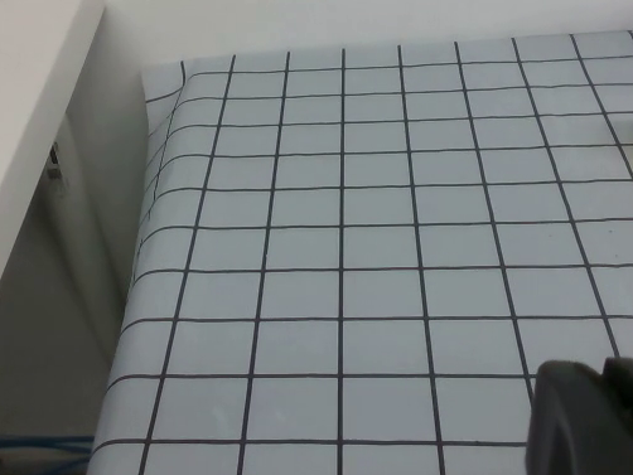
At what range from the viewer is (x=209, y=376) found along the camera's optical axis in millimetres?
414

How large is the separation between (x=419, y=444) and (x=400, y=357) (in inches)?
2.14

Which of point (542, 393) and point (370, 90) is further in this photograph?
point (370, 90)

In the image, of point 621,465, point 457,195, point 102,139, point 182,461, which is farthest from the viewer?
point 102,139

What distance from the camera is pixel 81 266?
80.2 centimetres

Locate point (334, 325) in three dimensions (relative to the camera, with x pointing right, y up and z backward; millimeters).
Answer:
(10, -50, -438)

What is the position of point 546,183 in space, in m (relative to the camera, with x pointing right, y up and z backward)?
(0.157, 0.037, -0.528)

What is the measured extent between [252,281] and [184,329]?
0.173 ft

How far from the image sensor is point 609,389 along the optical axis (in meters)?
0.104

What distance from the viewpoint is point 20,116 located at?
19.08 inches

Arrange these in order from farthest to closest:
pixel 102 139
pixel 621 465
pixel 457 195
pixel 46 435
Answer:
pixel 46 435 → pixel 102 139 → pixel 457 195 → pixel 621 465

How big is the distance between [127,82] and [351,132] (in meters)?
0.242

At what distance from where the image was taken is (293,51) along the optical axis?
68.6 cm

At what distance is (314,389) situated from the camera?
404mm

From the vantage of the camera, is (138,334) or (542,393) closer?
(542,393)

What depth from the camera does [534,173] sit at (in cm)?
53.7

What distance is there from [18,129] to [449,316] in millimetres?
286

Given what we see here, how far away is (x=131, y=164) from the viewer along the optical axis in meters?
0.768

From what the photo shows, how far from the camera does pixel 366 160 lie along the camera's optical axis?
0.557 m

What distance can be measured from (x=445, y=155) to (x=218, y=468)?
289mm

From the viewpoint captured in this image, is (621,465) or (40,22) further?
(40,22)

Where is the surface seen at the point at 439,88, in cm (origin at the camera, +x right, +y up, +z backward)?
(10.0, 12.2, -62.8)

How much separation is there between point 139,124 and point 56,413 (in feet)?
1.665
